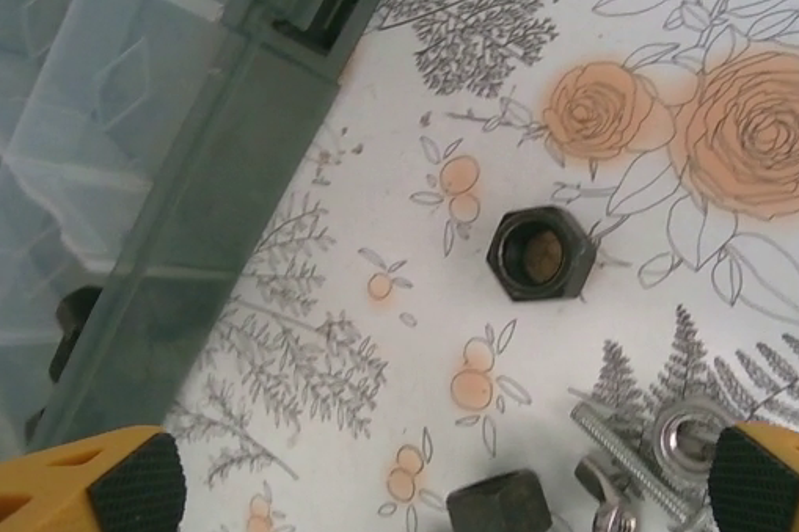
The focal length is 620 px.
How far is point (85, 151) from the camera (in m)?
0.214
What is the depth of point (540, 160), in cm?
16.9
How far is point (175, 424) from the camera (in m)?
0.231
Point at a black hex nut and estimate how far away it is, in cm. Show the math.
Pixel: (542, 255)
Edge pixels: (487, 256), (595, 250)
Apparent size = √((595 − 487)² + (256 − 250)²) = 108 px
True size ≈ 2.7 cm
Depth = focal length × true size / apparent size = 620 × 2.7 / 108 = 15.5 cm
